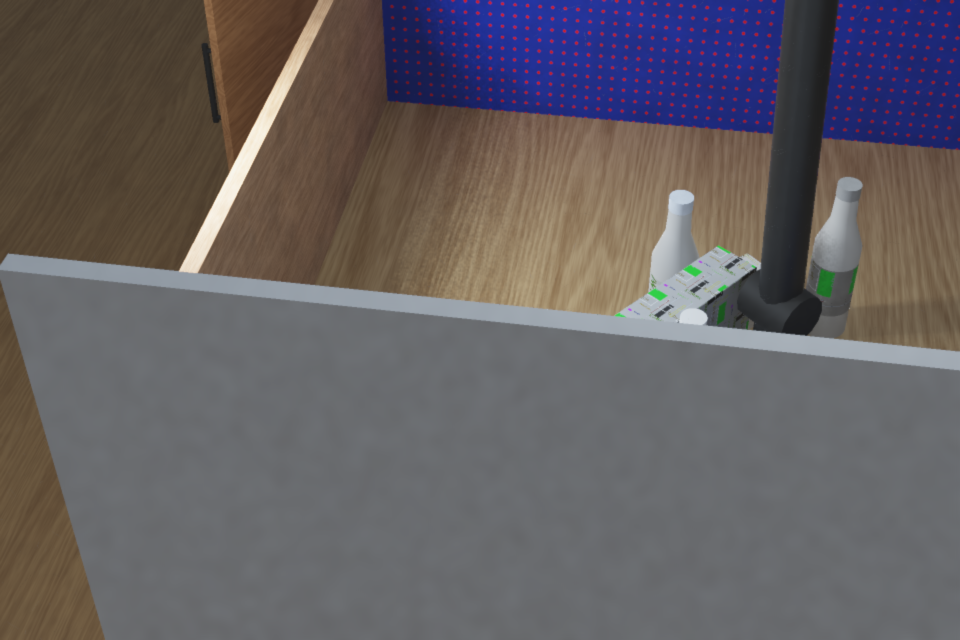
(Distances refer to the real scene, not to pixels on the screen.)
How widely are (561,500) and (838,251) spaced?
0.79 metres

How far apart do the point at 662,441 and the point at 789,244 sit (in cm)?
54.5

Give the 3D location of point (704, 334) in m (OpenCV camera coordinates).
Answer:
(0.163, 0.010, 1.045)

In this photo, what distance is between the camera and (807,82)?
143.8 cm

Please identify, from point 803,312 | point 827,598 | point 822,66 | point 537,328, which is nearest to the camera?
point 537,328

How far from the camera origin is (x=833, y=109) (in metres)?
2.24

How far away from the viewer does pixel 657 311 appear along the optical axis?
1671 mm

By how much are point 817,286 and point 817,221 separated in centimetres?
26.8

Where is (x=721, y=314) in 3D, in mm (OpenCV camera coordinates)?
(289, -7, 1726)

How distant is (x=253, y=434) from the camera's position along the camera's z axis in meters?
1.18

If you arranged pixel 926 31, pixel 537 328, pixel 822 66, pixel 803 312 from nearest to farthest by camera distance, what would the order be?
pixel 537 328 → pixel 822 66 → pixel 803 312 → pixel 926 31

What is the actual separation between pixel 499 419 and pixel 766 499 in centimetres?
21.9

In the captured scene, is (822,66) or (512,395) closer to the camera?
(512,395)

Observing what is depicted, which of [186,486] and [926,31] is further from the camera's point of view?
[926,31]

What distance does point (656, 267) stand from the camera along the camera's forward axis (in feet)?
5.97

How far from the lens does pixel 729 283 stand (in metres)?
1.71

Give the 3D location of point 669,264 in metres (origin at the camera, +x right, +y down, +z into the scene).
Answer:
(0.237, -0.069, 1.806)

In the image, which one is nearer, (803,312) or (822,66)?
(822,66)

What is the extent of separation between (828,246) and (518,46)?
2.184 ft

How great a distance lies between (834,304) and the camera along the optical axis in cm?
187.5

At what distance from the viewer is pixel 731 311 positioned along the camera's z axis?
68.54 inches

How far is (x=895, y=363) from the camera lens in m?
1.02

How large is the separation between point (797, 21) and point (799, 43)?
0.02 m
